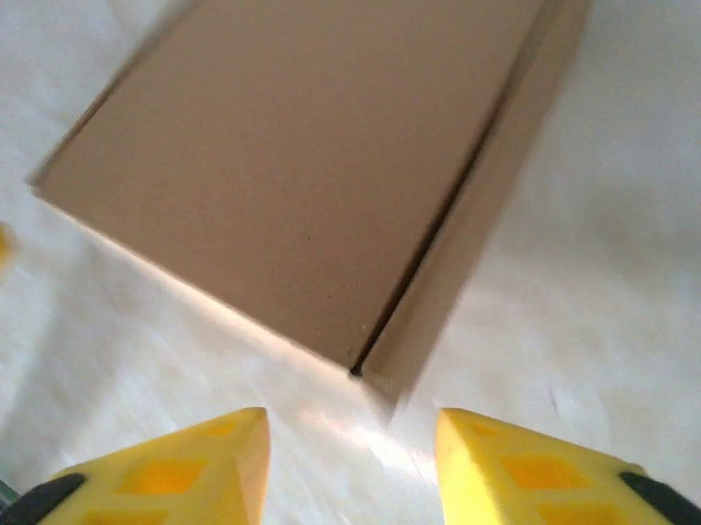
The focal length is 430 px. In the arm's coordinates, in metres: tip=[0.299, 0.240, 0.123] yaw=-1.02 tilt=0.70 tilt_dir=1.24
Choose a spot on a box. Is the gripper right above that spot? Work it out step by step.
Box: pixel (296, 164)
Spot straight below the gripper: (469, 360)
Error right in the image ≈ -0.024 m
Error up in the image ≈ 0.065 m
Image right, in the arm's axes = (cos(yaw), sin(yaw)) = (cos(-1.02), sin(-1.02)) = (0.523, -0.852)
Image up, in the arm's axes = (-sin(yaw), cos(yaw)) = (0.852, 0.523)
Move = error right * image right + error up * image up = -0.024 * (0.523, -0.852) + 0.065 * (0.852, 0.523) = (0.043, 0.054) m
New position = tip + move = (0.299, 0.240) + (0.043, 0.054) = (0.342, 0.294) m
Distance to move = sqrt(0.043^2 + 0.054^2) = 0.069 m
Lined up (within 0.02 m)? 0.069 >= 0.02, so no
